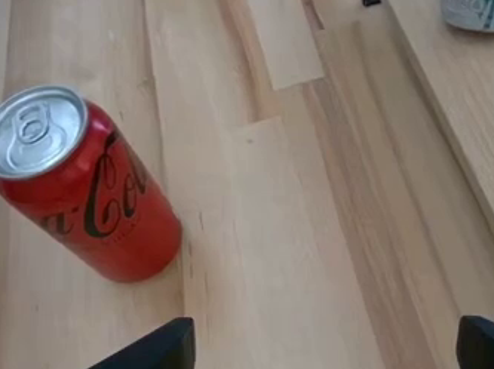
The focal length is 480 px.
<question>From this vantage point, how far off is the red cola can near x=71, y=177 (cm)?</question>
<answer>22.1 centimeters</answer>
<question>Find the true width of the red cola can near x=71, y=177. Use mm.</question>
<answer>58 millimeters</answer>
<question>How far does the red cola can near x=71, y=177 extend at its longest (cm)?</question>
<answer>12.6 centimeters</answer>
